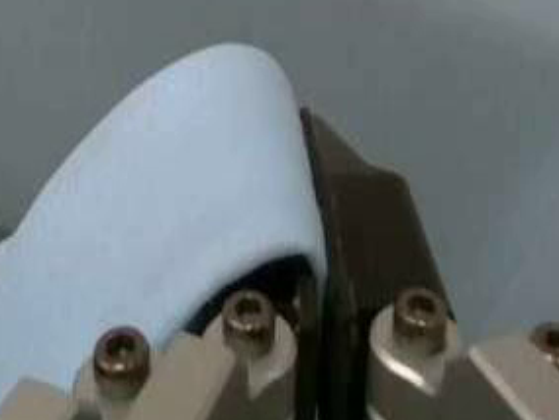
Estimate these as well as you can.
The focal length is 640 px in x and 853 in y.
Query: depth of pixel (x=467, y=250)
Result: 65 centimeters
Query: depth of pixel (x=479, y=248)
Result: 65 centimeters
Query: depth of pixel (x=12, y=85)
Result: 62 centimeters
Query: depth of pixel (x=287, y=46)
Result: 57 centimeters
Query: depth of pixel (x=457, y=369)
Result: 8 centimeters
Query: depth of pixel (x=391, y=146)
Result: 61 centimeters
Query: please estimate depth for pixel (x=426, y=55)
Result: 56 centimeters
Query: how far is it pixel (x=479, y=248) to pixel (x=287, y=46)
Result: 25 centimeters
